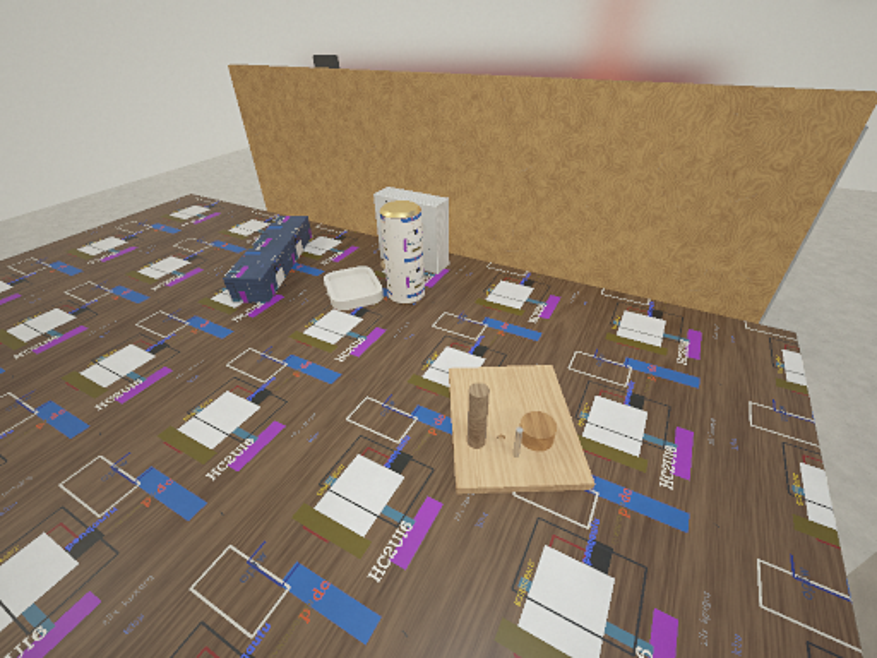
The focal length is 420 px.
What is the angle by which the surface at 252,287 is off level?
88°.
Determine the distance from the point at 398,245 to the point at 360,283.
4.8 inches.
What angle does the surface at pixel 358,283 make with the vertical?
89°.
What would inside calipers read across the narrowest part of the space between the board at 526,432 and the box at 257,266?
11.7 inches.
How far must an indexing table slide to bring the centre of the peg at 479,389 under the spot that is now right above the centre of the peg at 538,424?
2.2 inches.
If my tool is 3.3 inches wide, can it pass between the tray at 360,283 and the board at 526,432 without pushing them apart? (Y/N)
Y.
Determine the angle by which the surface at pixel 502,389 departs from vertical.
90°.
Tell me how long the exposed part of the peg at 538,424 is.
0.7 inches.
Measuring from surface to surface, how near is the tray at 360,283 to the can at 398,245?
0.3 inches.
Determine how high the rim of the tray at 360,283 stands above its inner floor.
0.3 inches.
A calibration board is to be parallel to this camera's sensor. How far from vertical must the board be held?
37°.
